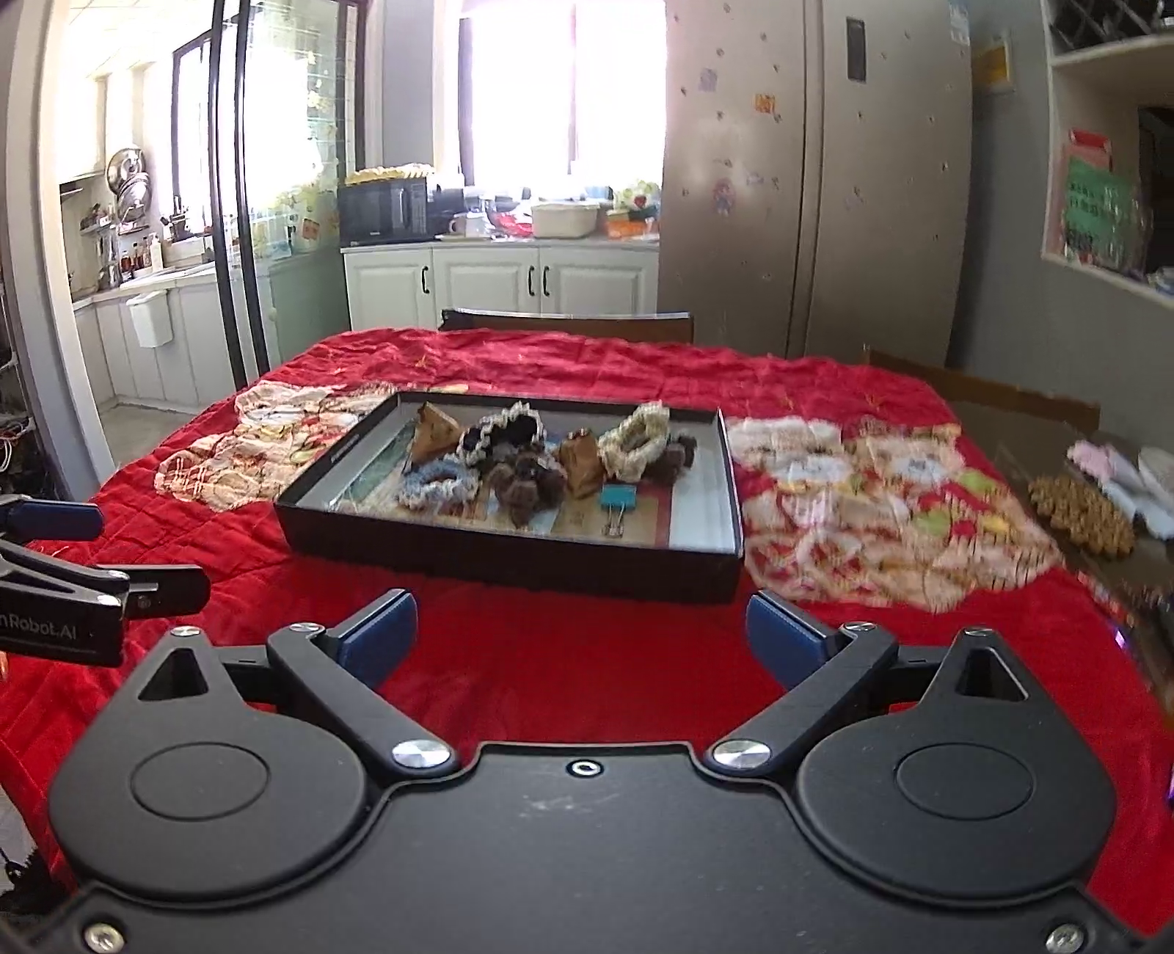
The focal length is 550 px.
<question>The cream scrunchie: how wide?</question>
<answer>6.4 cm</answer>
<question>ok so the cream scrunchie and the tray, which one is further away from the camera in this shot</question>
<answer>The cream scrunchie</answer>
